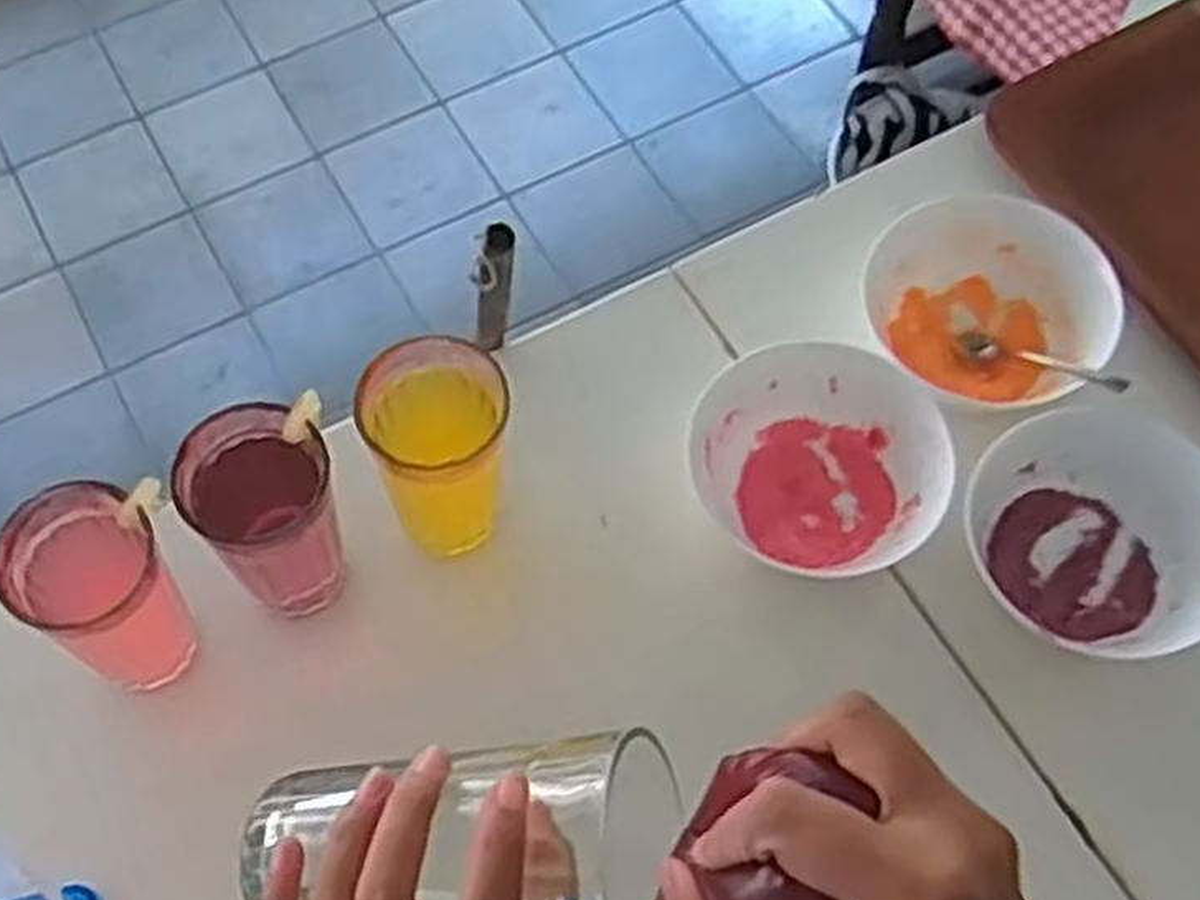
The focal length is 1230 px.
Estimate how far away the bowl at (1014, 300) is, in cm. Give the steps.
Opposite edges: (863, 302), (1124, 302)
Physical size ≈ 16.3 cm
Apparent size = 1124 - 863 = 261 px
Depth = focal length · physical size / apparent size = 1230 · 16.3 / 261 = 76.8 cm
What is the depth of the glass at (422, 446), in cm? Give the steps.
Opposite edges: (432, 334), (433, 558)
Physical size ≈ 12.3 cm
Apparent size = √((433 - 432)² + (558 - 334)²) = 224 px
Depth = focal length · physical size / apparent size = 1230 · 12.3 / 224 = 67.5 cm
